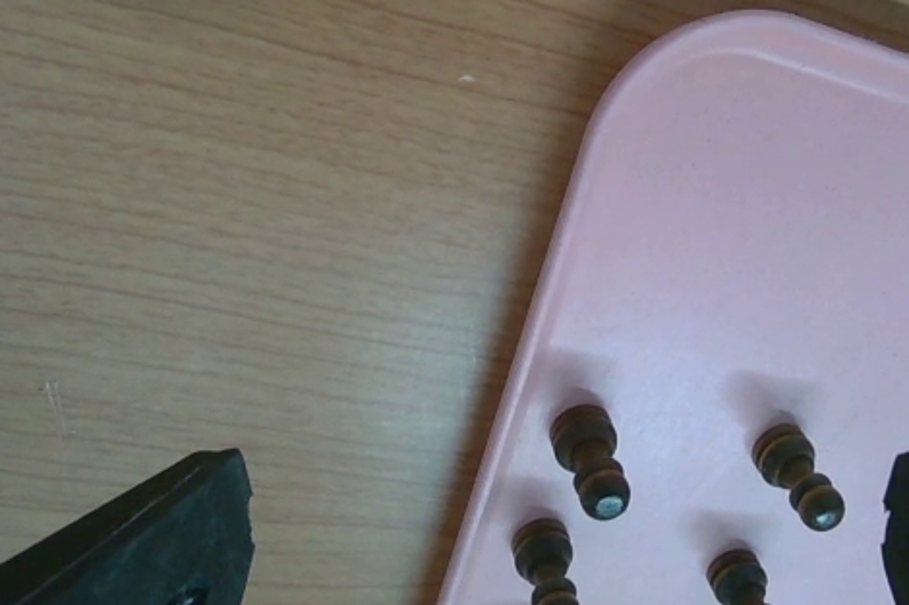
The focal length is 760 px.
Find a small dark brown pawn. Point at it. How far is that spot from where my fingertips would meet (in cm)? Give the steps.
Where the fingertips would meet: pixel (569, 498), depth ≈ 9.5 cm
Small dark brown pawn: pixel (784, 453), depth ≈ 19.4 cm
Forward = object depth - fingertip depth = 19.4 - 9.5 = 9.9 cm
Right of the fingertips ≈ 5.6 cm
Down from the fingertips ≈ 2.4 cm
Total distance = √(forward² + right² + down²) = √(9.9² + 5.6² + 2.4²) = 11.6 cm
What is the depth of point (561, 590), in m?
0.18
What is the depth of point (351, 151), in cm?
15.5
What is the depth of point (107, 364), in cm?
16.0
